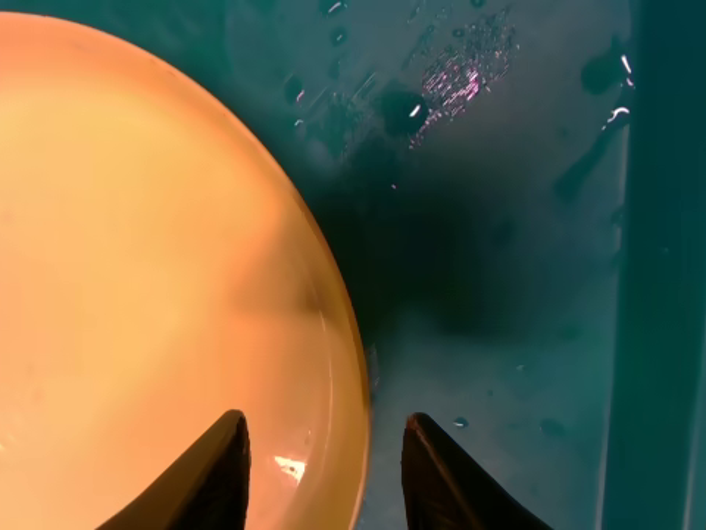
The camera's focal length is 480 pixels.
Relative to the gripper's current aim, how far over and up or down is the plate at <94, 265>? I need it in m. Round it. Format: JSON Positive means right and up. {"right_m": -0.07, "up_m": 0.01}
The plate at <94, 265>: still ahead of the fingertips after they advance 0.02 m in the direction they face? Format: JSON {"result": true}
